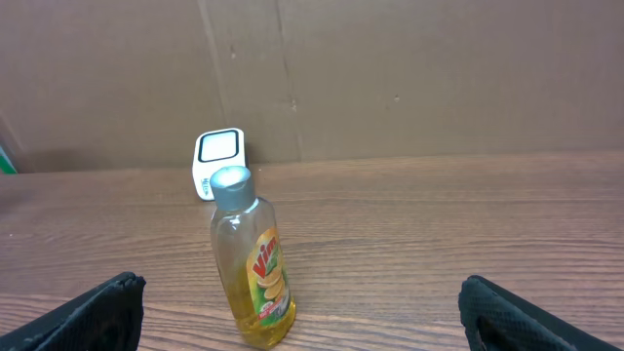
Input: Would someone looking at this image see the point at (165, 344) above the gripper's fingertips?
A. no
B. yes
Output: A.
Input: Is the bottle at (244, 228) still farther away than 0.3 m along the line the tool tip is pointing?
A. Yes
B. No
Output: B.
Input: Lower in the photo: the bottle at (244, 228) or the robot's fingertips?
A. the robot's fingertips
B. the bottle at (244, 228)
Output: A.
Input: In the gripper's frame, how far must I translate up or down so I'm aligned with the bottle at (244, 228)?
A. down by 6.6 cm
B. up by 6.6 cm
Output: A.
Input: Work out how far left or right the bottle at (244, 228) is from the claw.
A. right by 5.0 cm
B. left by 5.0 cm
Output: B.
